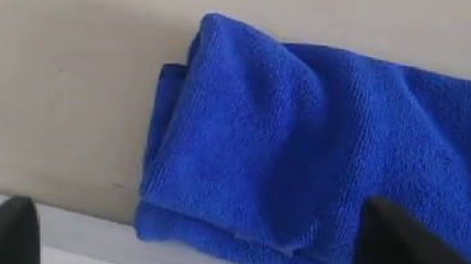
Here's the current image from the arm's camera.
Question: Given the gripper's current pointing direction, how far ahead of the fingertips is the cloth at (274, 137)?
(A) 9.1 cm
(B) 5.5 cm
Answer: A

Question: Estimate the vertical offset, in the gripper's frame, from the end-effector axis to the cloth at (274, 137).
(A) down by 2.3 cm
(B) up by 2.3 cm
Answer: A

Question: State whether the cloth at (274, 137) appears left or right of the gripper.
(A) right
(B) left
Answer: A

